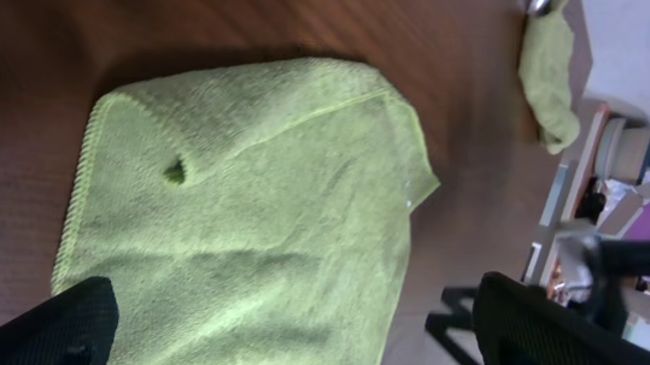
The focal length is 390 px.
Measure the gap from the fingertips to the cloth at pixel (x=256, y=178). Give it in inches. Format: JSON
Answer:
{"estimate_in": 4.7}
